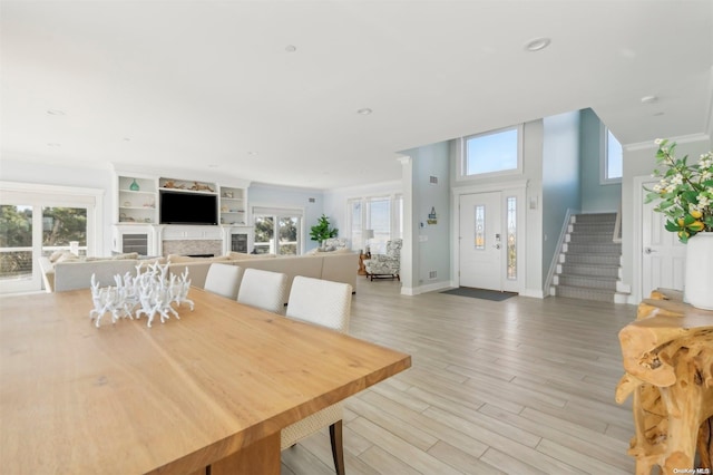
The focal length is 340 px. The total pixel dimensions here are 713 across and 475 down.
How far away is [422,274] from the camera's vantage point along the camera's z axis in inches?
245

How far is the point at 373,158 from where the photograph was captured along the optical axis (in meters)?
6.23

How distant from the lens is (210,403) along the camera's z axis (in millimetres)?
761

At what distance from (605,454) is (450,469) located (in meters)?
0.82

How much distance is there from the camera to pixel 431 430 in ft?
6.21

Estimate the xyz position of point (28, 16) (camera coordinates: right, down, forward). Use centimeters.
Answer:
(-202, -136, 207)

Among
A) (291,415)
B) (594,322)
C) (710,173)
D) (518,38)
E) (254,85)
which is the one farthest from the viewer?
(594,322)

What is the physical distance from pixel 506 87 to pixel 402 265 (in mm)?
3567

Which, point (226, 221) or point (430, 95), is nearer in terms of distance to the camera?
point (430, 95)

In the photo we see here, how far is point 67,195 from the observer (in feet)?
21.6

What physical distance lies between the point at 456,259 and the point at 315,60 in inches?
203

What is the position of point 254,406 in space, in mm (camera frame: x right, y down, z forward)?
(-228, 377, 750)

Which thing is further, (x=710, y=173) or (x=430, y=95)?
(x=430, y=95)

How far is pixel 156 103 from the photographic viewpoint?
3.47m

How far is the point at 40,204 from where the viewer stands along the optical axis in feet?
20.7

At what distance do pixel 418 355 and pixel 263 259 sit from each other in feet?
8.58

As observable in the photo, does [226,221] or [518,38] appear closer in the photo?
[518,38]

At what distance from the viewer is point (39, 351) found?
1.07m

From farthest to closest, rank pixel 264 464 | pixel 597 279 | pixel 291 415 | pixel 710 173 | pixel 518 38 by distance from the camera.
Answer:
pixel 597 279 > pixel 518 38 > pixel 710 173 > pixel 264 464 > pixel 291 415

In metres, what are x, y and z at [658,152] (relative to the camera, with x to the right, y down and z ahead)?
(1.38, -0.39, 1.53)

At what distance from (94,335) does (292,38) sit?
2118 millimetres

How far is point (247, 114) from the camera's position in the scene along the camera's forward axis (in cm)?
381

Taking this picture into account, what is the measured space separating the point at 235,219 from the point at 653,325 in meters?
8.60
